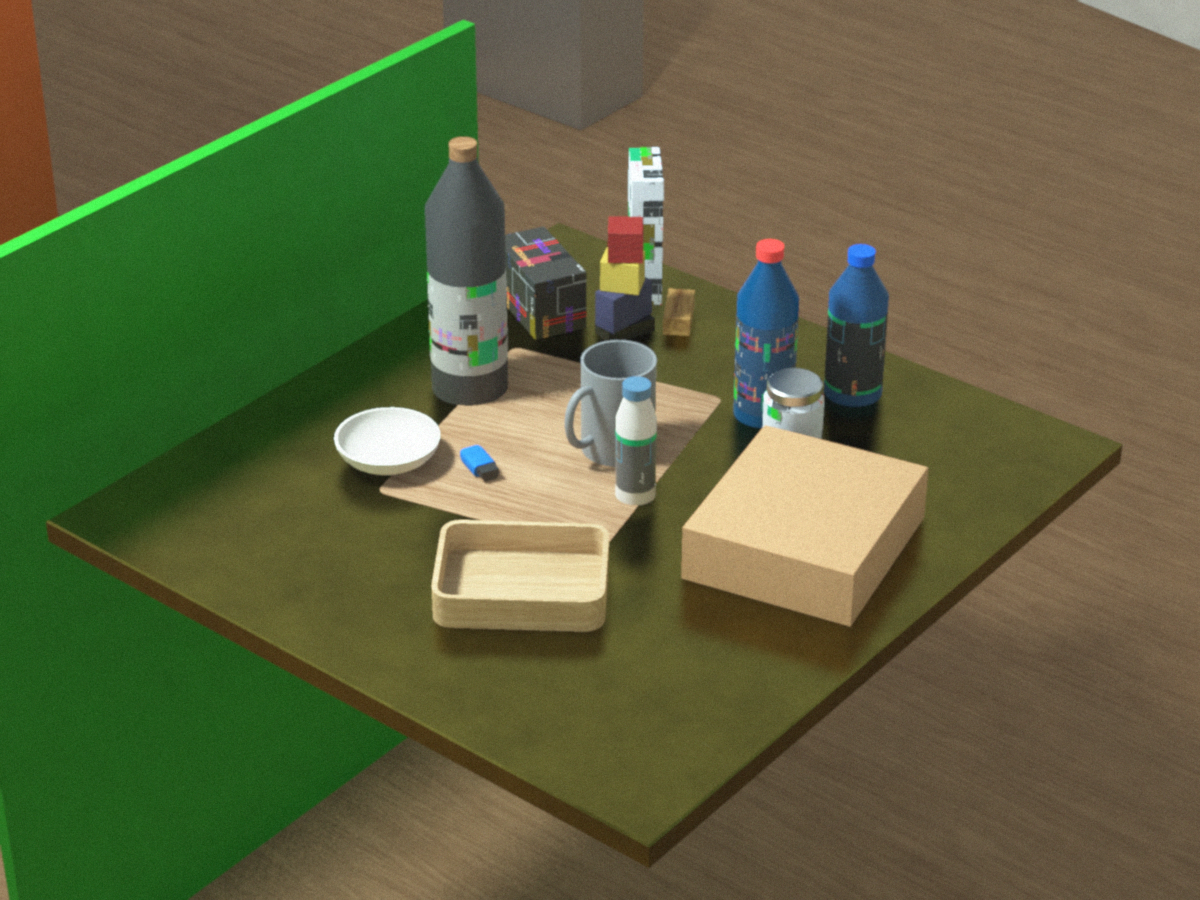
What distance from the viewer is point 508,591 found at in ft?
8.974

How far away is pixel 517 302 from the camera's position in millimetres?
3184

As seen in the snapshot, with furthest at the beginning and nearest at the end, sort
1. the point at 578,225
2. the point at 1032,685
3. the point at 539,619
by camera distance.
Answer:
the point at 578,225 → the point at 1032,685 → the point at 539,619

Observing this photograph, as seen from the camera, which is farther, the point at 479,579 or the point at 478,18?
the point at 478,18

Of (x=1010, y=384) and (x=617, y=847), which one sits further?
(x=1010, y=384)

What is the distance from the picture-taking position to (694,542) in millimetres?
2726

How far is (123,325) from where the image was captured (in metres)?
3.044

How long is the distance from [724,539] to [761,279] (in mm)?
350

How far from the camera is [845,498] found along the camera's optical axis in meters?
2.767

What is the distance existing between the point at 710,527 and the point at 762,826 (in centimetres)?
103.4

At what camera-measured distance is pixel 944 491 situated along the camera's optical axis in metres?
2.894

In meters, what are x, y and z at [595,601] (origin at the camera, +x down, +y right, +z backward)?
(0.152, -0.004, -2.667)

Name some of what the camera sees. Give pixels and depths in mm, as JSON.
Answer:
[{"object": "block", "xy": [678, 312], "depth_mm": 3168}, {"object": "box", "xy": [544, 284], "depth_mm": 3122}]

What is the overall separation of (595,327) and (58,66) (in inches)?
111.35

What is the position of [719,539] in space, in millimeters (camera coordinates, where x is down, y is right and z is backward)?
(91, 121, -2709)

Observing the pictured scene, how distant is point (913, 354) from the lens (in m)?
4.691

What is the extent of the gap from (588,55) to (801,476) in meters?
2.679

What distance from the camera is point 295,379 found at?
10.117 ft
